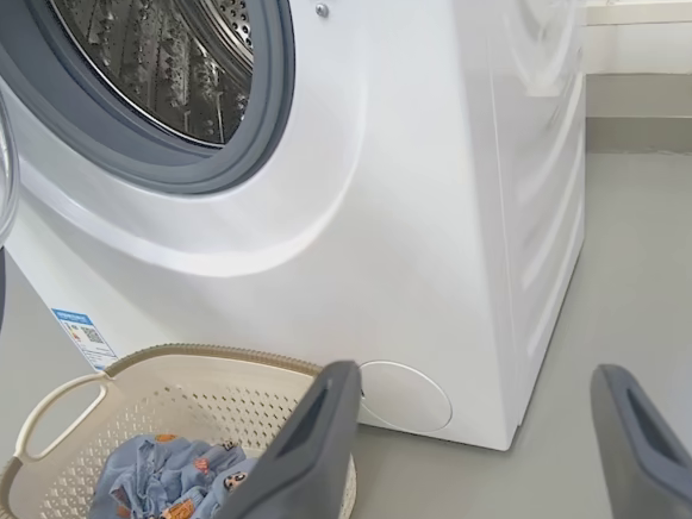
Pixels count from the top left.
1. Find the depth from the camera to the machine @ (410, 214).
43.9 cm.
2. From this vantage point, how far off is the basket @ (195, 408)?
68.0 cm.
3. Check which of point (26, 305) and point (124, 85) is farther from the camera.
Point (26, 305).
